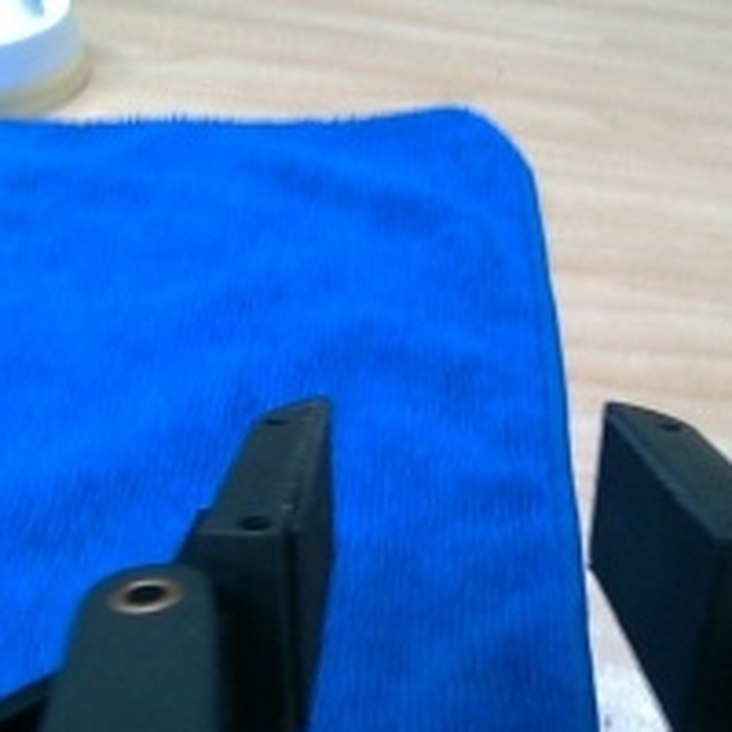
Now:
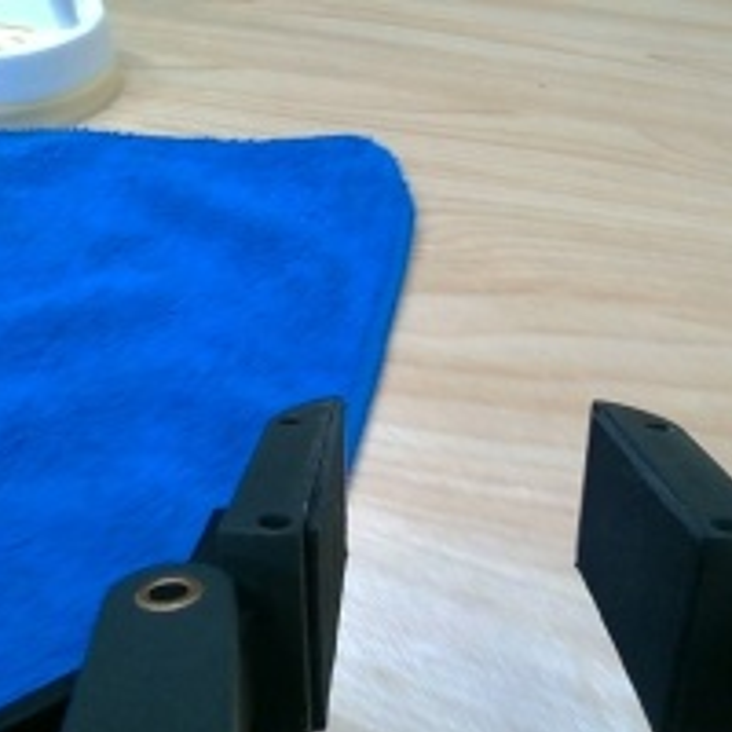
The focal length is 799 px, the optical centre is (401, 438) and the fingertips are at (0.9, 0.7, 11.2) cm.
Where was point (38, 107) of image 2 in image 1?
[10, 97]
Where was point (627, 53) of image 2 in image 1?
[582, 39]
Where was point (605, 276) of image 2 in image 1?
[559, 249]
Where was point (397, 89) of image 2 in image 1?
[360, 76]
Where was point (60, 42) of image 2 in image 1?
[28, 34]
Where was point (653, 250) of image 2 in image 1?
[604, 224]
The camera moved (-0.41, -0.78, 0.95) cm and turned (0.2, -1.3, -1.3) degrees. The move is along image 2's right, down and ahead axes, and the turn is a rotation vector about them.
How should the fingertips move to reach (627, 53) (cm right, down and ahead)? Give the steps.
Same point in image 1: (582, 39)
Lens distortion: small
Corrected for the turn = (582, 39) rotated by (-0.2, 1.3, 1.3) degrees = (610, 45)
Parallax in x = 610 - 627 = -17 px
Pixels from centre = 610 - 401 = 209 px
Depth = (focal length * move right - pixels from centre * move ahead) / parallax = (799 * (-0.41) - 209 * 0.95) / (-17) = (-327.59 - 198.55) / (-17) = -526.14 / (-17) = 30.9 cm
Right of the camera: about 8.9 cm
Down from the camera: about -15.1 cm
Offset = (right, down, depth) - fingertips = (8.9, -15.1, 30.9) - (0.9, 0.7, 11.2) = (8.0, -15.8, 19.7) cm
Is that point where the fingertips would close? no
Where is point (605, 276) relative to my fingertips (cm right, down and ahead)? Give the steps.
Same point in image 1: (559, 249)
Lens distortion: small
Corrected for the turn = (559, 249) rotated by (-0.2, 1.3, 1.3) degrees = (582, 255)
Parallax in x = 582 - 605 = -23 px
Pixels from centre = 582 - 401 = 181 px
Depth = (focal length * move right - pixels from centre * move ahead) / parallax = (799 * (-0.41) - 181 * 0.95) / (-23) = (-327.59 - 171.95) / (-23) = -499.54 / (-23) = 21.7 cm
Right of the camera = (x - centre x) * depth / focal length = (605 - 401) * 21.7 / 799 = 5.5 cm
Down from the camera = (y - centre y) * depth / focal length = (276 - 438) * 21.7 / 799 = -4.4 cm
Offset = (right, down, depth) - fingertips = (5.5, -4.4, 21.7) - (0.9, 0.7, 11.2) = (4.6, -5.1, 10.5) cm
Is that point where the fingertips would close? no
